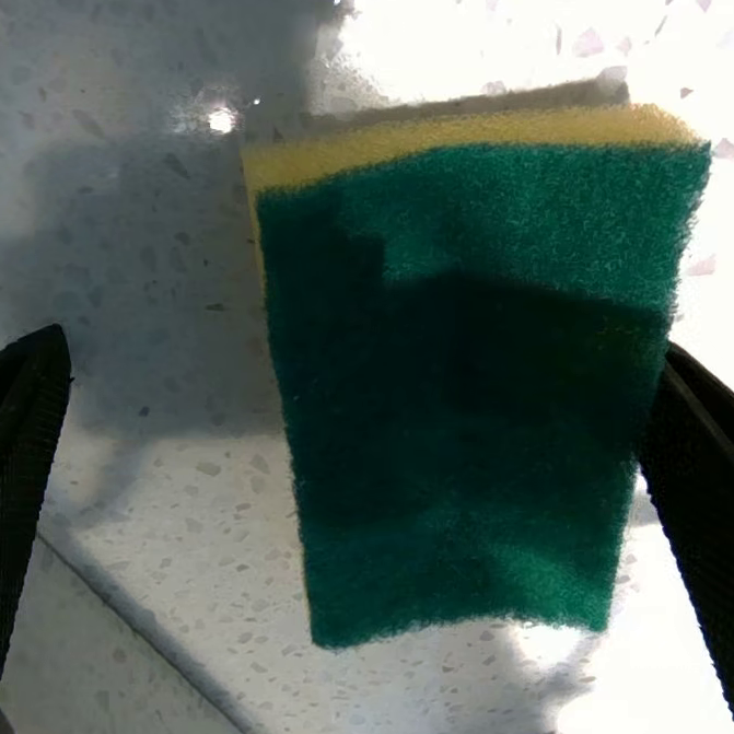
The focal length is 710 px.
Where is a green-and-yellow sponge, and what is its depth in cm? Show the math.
Location: (470, 388)
Opposite edges: (281, 398), (667, 345)
Size in pixels = sqrt((667 - 281)^2 + (398 - 345)^2) = 390 px
True size: about 5.7 cm
Distance from the camera = focal length * true size / size in pixels = 710 * 5.7 / 390 = 10.4 cm
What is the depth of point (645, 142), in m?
0.091
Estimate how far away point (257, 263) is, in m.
0.115
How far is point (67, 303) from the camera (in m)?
0.117
